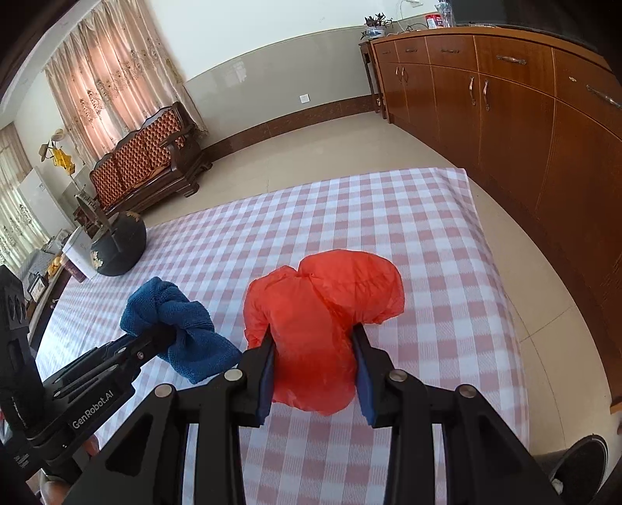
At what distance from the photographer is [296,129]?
84.69 inches

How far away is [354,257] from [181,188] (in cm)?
209.9

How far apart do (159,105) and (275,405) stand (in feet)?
9.230

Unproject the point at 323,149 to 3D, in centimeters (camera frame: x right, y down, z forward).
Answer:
(7.3, -86.5, 160.4)

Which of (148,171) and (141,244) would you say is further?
(148,171)

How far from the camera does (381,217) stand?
0.248 meters

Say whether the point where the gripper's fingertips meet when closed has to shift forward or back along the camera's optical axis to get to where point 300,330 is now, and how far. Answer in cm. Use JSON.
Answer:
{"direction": "back", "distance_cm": 3.6}

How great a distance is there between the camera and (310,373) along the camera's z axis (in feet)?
0.298

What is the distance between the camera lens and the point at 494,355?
4.85 inches

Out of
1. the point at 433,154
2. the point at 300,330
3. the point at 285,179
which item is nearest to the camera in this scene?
the point at 300,330

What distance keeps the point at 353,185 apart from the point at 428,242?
0.142 m

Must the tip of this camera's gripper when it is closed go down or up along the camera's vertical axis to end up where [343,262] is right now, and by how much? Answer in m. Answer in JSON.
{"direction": "up", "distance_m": 0.039}

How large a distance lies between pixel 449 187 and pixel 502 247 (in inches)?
25.53

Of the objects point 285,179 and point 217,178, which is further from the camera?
point 217,178

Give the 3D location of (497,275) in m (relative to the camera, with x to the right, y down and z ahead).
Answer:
(0.176, 0.008, 0.180)

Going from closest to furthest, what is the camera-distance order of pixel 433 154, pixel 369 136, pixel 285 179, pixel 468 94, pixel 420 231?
pixel 420 231 → pixel 468 94 → pixel 433 154 → pixel 285 179 → pixel 369 136

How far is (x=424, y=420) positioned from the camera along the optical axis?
0.168 feet

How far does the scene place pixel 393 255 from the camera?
0.689 feet

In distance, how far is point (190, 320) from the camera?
0.482 feet

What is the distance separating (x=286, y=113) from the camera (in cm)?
201.4

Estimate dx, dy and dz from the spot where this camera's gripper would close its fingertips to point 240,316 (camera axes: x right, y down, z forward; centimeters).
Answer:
(-7.1, 1.0, 8.7)

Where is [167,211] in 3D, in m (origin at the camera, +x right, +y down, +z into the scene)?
(-1.285, -0.490, 1.783)

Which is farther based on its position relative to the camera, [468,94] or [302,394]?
[468,94]

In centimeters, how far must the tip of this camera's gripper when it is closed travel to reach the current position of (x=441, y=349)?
9.2

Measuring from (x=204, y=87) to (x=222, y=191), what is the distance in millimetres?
1265

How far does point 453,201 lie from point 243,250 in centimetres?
25.8

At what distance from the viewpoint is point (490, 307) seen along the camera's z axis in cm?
14.6
